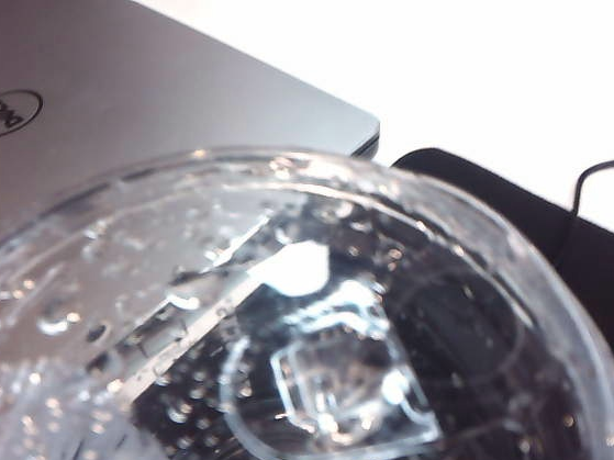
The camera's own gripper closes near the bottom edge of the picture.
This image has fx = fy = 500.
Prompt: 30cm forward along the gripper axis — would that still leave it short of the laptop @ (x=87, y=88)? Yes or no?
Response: No

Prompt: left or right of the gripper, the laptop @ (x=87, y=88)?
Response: Left

